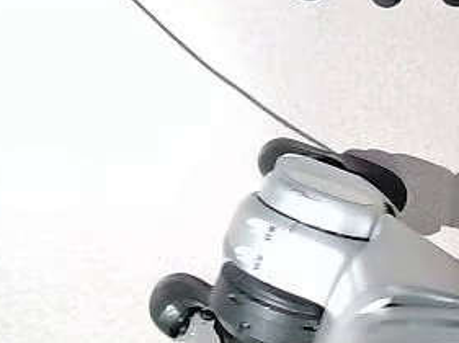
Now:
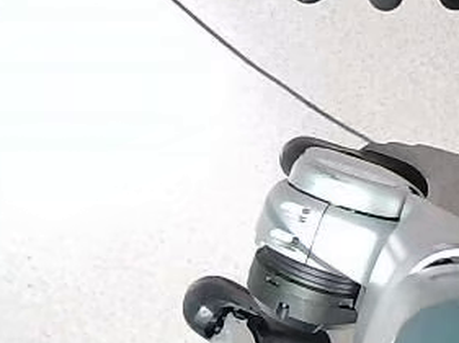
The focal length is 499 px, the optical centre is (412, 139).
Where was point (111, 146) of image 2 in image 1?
[84, 136]
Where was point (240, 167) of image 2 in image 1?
[217, 165]
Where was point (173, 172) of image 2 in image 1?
[147, 166]
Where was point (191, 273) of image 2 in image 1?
[160, 270]
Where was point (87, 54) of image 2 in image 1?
[64, 40]
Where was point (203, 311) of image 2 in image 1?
[169, 309]
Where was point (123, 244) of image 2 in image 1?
[90, 237]
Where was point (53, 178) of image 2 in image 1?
[21, 166]
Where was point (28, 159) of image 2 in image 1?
out of view
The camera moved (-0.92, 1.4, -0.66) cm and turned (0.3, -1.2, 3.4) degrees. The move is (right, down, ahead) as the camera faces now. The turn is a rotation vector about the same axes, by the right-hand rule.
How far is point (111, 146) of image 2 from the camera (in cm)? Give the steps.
Same point in image 1: (84, 136)
Lens distortion: too large to triangulate
Depth by eye ≈ 60.6 cm
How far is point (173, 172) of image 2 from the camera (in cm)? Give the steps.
Same point in image 1: (147, 166)
Lens distortion: small
With the camera's turn undone = (147, 166) rotated by (-0.3, 1.2, -3.4) degrees = (162, 184)
Shift in y = 184 − 172 = 12 px
Pixels from centre = 184 − 139 = 45 px
Depth = (focal length × move down − pixels from centre × move ahead) ÷ shift = (499 × 1.4 − 45 × (-0.66)) ÷ 12 = (698.6 − (-29.7)) ÷ 12 = 728.3 ÷ 12 = 60.7 cm
